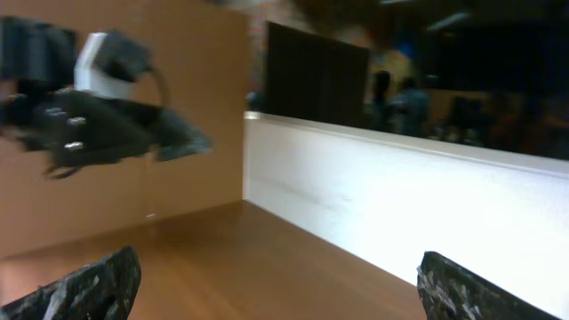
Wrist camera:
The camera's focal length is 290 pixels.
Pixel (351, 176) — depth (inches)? I'd say 35.0 inches.
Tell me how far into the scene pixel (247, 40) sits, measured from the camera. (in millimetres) Approximately 1160 millimetres.
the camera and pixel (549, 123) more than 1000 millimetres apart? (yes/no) Yes
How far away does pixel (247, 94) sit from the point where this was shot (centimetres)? Looks like 121.5 centimetres.
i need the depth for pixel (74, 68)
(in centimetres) Somewhere near 31.5 centimetres.
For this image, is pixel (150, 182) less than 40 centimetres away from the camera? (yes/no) No
